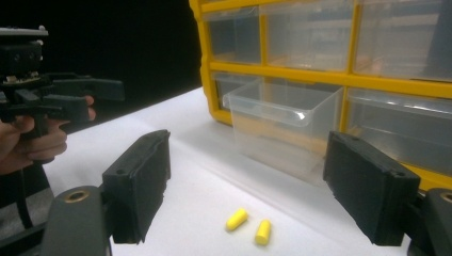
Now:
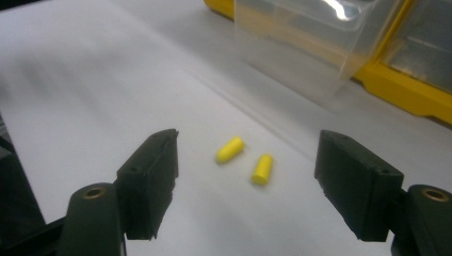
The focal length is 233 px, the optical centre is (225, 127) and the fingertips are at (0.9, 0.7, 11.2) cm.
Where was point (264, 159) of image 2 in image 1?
[263, 223]
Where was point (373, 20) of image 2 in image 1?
[320, 119]
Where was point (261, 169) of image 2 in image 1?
[262, 230]
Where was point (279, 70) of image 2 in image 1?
[271, 158]
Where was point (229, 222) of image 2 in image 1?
out of view
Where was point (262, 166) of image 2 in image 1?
[263, 229]
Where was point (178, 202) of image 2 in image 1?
out of view
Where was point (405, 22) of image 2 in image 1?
[354, 118]
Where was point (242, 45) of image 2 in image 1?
[241, 142]
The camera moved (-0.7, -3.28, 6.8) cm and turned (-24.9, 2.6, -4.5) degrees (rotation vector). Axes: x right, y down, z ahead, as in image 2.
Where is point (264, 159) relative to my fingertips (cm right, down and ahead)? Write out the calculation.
Match in image 1: (263, 223)
Lens distortion: small
Without the rotation = (263, 223) rotated by (24.9, -2.6, 4.5) degrees = (246, 119)
Parallax in y = 119 - 159 = -40 px
Pixels from centre = 119 - 127 = -8 px
Depth = (focal length * move down - pixels from centre * move ahead) / parallax = (233 * (-3.28) - (-8) * 6.8) / (-40) = (-764.24 - (-54.4)) / (-40) = -709.84 / (-40) = 17.7 cm
Right of the camera = (x - centre x) * depth / focal length = (264 - 225) * 17.7 / 233 = 3.0 cm
Down from the camera = (y - centre y) * depth / focal length = (159 - 127) * 17.7 / 233 = 2.4 cm
Offset = (right, down, depth) - fingertips = (3.0, 2.4, 17.7) - (0.9, 0.7, 11.2) = (2.1, 1.7, 6.5) cm
Between the fingers? no
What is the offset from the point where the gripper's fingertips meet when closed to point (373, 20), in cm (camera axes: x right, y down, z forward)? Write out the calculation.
Match in image 1: (320, 119)
Lens distortion: small
Without the rotation = (320, 119) rotated by (24.9, -2.6, 4.5) degrees = (322, 19)
Parallax in x = 322 - 373 = -51 px
Pixels from centre = 322 - 225 = 97 px
Depth = (focal length * move right - pixels from centre * move ahead) / parallax = (233 * (-0.7) - 97 * 6.8) / (-51) = (-163.1 - 659.6) / (-51) = -822.7 / (-51) = 16.1 cm
Right of the camera ~ 10.4 cm
Down from the camera ~ -7.5 cm
Offset = (right, down, depth) - fingertips = (10.4, -7.5, 16.1) - (0.9, 0.7, 11.2) = (9.5, -8.2, 4.9) cm
Between the fingers? no
